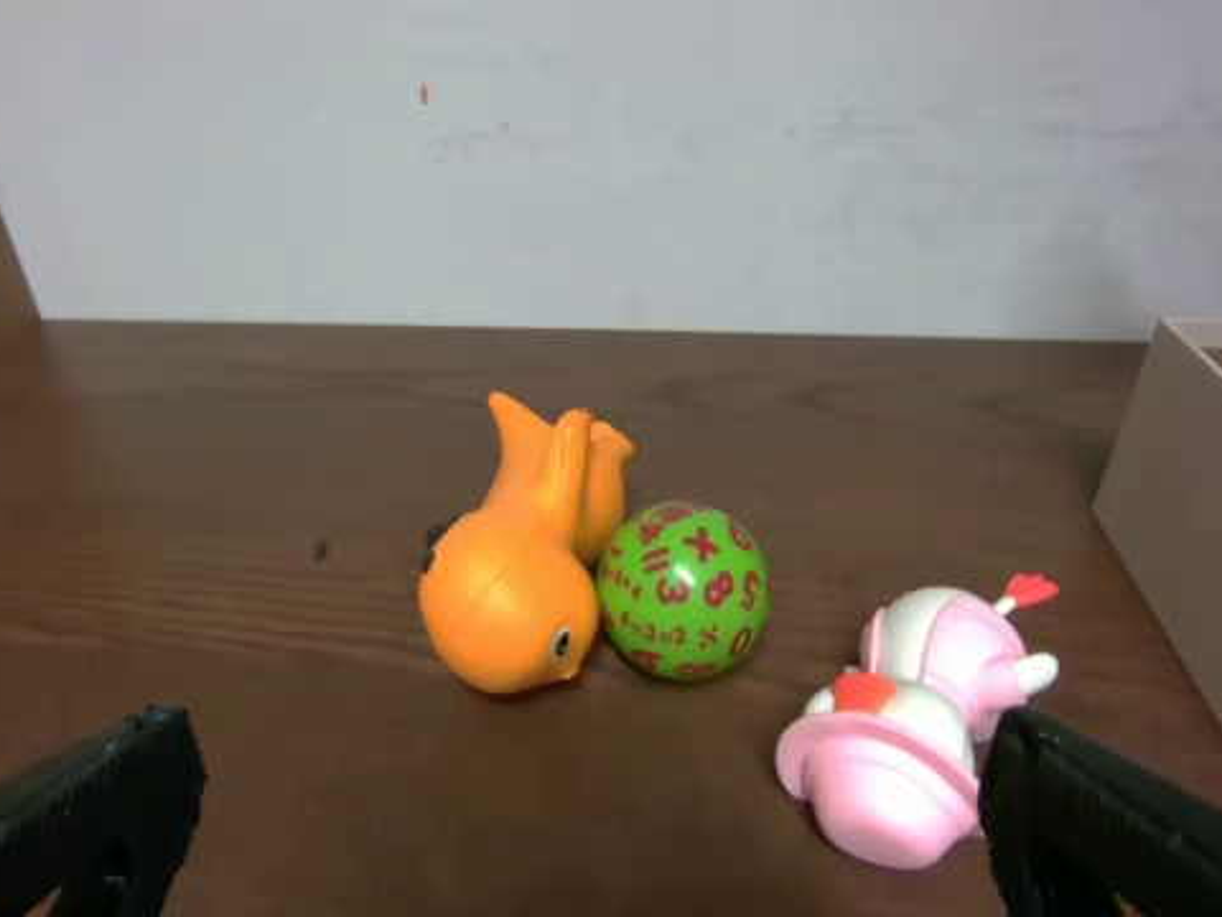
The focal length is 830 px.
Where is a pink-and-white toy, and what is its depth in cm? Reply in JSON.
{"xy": [871, 760], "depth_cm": 24.4}
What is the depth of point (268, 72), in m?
0.579
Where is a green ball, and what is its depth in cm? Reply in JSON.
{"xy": [681, 569], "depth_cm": 29.6}
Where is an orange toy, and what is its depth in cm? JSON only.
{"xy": [505, 589], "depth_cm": 29.5}
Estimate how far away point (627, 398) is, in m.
0.538
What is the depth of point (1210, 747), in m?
0.292
